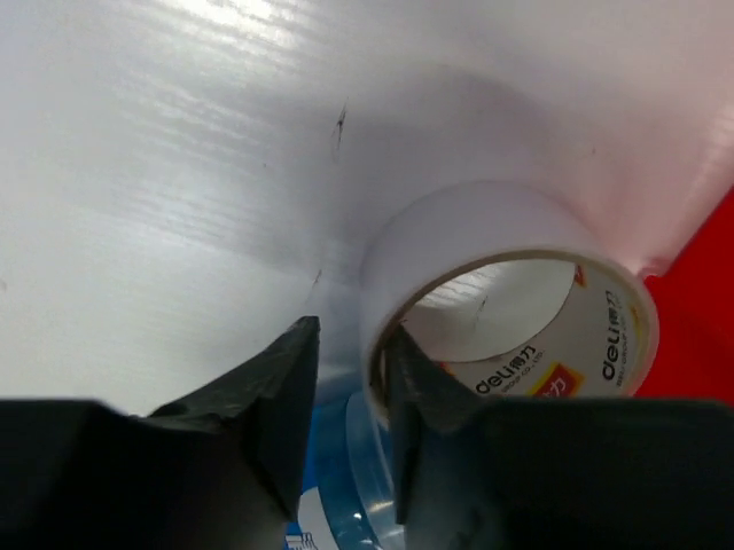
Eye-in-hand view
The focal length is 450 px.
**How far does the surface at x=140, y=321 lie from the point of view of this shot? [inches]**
Looks like 6.7 in.

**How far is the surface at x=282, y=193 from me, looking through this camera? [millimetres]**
146 mm.

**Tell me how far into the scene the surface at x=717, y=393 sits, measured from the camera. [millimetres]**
Its depth is about 128 mm.

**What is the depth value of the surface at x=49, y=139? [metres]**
It's 0.133 m away.

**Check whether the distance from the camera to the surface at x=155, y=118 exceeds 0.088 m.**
yes

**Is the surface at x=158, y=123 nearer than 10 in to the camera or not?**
yes

